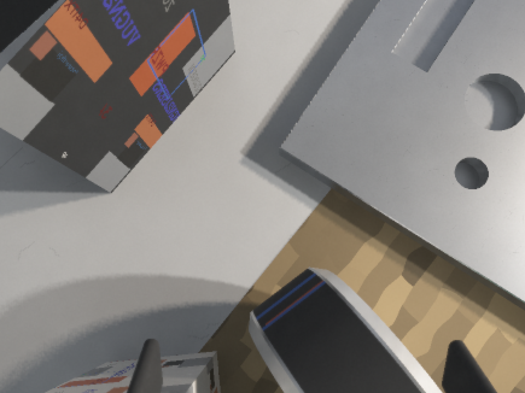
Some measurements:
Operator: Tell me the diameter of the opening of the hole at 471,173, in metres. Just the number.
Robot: 0.015
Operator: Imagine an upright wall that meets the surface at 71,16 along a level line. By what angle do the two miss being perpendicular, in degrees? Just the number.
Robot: 90
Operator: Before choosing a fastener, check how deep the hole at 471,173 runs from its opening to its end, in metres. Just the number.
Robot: 0.009
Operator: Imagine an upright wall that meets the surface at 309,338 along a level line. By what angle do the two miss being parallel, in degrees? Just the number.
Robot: 50
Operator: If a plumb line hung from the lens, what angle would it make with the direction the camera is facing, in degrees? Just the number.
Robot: 11
